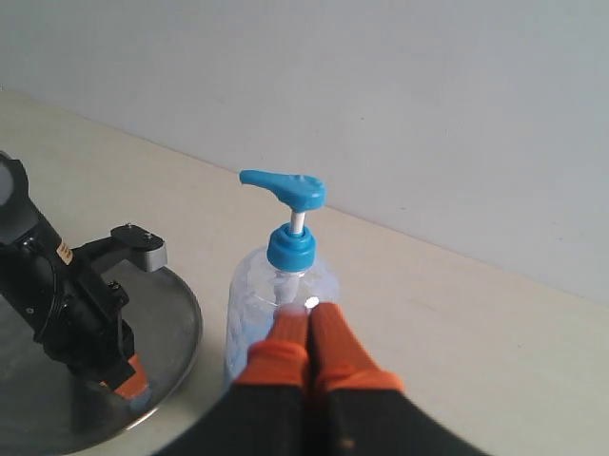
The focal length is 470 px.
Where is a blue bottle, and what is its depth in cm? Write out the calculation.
Position in the image: (282, 273)
Edge pixels: (233, 277), (338, 287)
Span in pixels = √((338 - 233)² + (287 - 277)²) = 105 px
Real span ≈ 8.2 cm
Depth = focal length · real span / span in pixels = 470 · 8.2 / 105 = 36.7 cm
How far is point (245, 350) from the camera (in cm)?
35.6
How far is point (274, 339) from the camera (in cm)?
9.6
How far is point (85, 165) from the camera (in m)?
0.780
